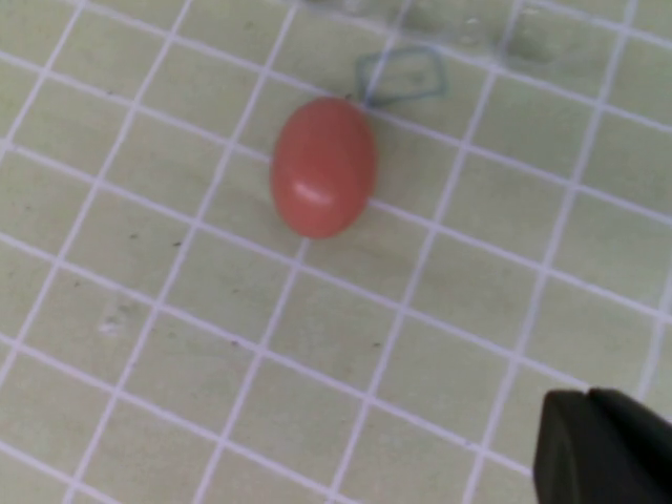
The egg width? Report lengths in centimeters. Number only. 4.1
